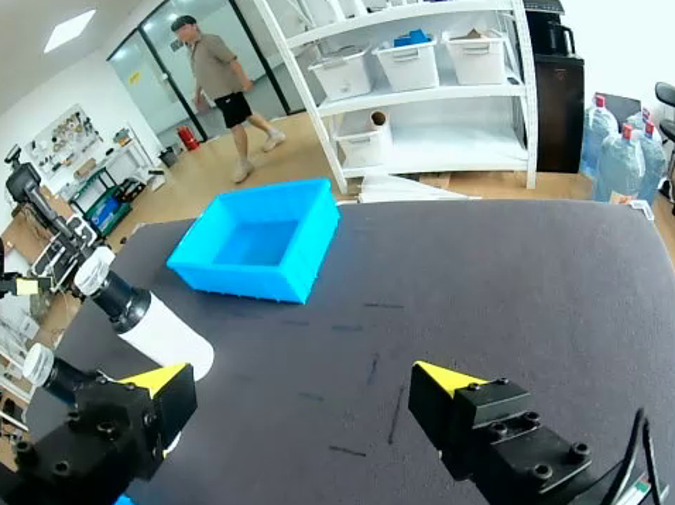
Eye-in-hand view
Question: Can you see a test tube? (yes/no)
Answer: No

Question: Now find how far the spot at pixel <528, 150> is from the spot at pixel <329, 199>. [centimeters] Reply in plain English.
Answer: The real-world distance between the spot at pixel <329, 199> and the spot at pixel <528, 150> is approximately 133.1cm.

Question: Could you work out the distance between the spot at pixel <277, 179> and the spot at pixel <290, 367>, in centimeters? Reply in plain English.
Answer: The Euclidean distance from the spot at pixel <277, 179> to the spot at pixel <290, 367> measures 215.6cm.

Question: At which pixel can you see a bottle, and how far away, in centimeters?
Answer: <154, 327>, 26.3cm

